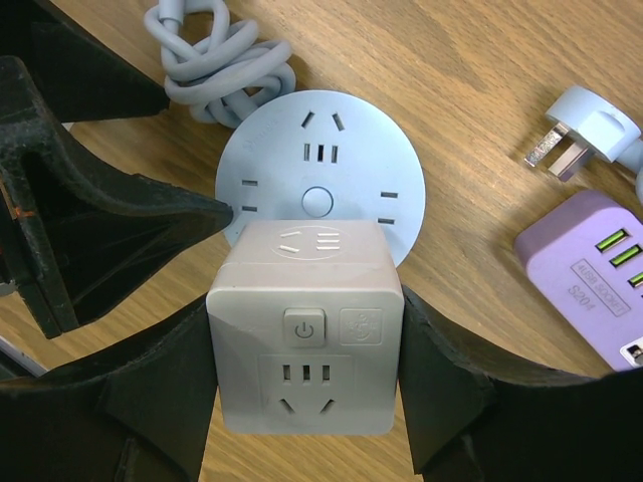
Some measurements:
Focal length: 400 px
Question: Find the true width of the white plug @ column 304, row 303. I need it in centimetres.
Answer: My estimate is 5.7 cm.

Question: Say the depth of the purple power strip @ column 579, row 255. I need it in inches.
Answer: 6.8 in or so.

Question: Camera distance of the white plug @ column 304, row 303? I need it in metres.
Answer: The camera is 0.117 m from the white plug @ column 304, row 303.

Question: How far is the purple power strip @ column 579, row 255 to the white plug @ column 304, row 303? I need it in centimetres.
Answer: roughly 13.2 cm

